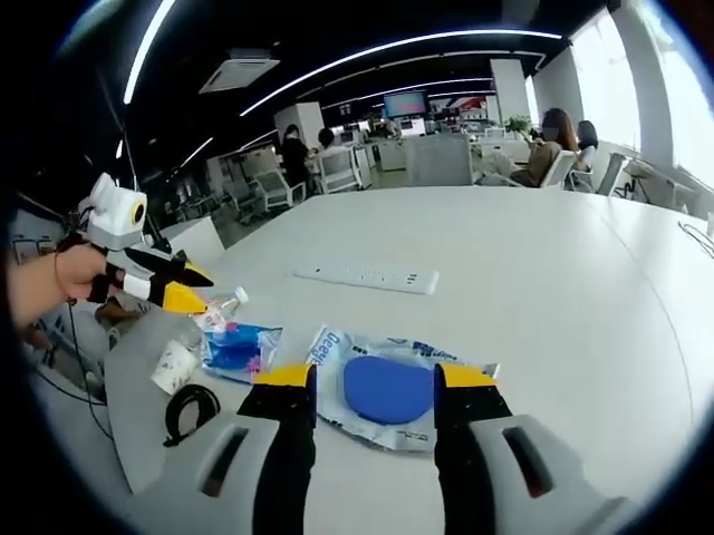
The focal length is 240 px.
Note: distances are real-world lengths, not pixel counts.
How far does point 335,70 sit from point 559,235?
555.7 centimetres

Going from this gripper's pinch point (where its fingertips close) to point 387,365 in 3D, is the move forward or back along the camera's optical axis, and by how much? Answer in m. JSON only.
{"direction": "forward", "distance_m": 0.120}

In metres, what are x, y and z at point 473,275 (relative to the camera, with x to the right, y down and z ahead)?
(0.176, 0.026, 0.366)

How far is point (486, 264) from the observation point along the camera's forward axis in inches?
15.05

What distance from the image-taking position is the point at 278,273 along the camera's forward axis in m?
0.52

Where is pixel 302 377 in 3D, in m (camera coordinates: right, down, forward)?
(-0.028, 0.049, 0.088)

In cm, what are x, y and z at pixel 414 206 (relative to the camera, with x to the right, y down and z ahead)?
(14.3, -16.7, 71.0)

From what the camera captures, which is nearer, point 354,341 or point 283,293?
point 354,341

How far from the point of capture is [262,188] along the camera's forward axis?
9.915 ft

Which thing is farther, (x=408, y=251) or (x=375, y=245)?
(x=375, y=245)

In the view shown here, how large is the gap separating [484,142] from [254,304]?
3.07m

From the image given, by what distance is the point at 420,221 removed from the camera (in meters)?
0.60

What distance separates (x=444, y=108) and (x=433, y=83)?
2.358ft

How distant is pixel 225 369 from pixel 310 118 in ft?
20.16

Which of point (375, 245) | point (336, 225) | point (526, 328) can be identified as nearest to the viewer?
point (526, 328)

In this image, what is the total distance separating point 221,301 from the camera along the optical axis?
0.37 m

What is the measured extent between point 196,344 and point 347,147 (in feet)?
9.23

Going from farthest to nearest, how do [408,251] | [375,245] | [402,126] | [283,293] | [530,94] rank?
[530,94], [402,126], [375,245], [408,251], [283,293]

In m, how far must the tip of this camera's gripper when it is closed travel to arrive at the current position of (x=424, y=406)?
0.12

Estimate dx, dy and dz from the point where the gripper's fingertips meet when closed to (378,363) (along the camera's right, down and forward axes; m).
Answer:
(0.000, 0.063, 0.123)

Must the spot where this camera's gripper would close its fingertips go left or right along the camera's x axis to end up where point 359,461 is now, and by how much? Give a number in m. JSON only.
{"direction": "left", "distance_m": 0.020}

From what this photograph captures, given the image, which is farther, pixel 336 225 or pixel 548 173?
pixel 548 173

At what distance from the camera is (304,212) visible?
0.94 m

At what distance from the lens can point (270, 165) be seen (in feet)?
16.39

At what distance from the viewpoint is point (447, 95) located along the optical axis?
444.5 centimetres

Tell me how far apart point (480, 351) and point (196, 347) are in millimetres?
470

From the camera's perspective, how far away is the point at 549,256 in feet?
1.15
